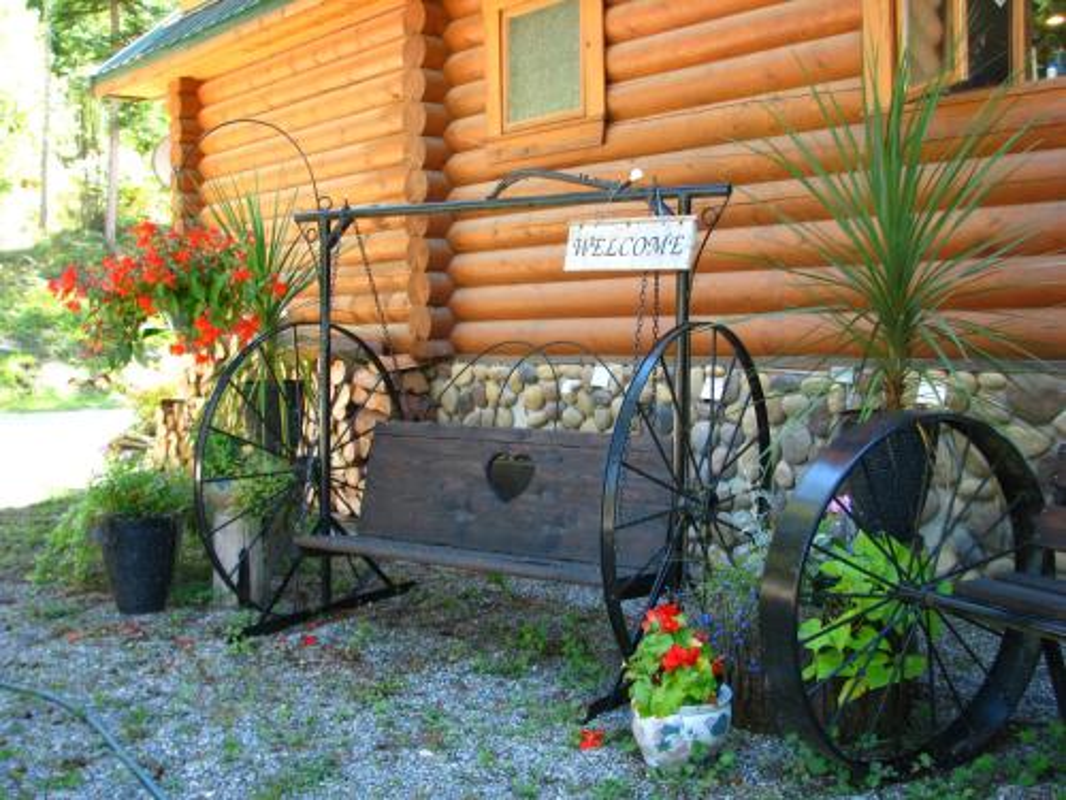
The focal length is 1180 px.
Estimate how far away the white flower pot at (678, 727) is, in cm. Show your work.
Endpoints: (634, 741), (731, 714)
Real size ~ 27.0 cm
Size in pixels = sqrt((731 - 634)**2 + (741 - 714)**2) = 101 px
Distance from the camera = focal length * real size / size in pixels = 1180 * 27.0 / 101 = 315.4 cm
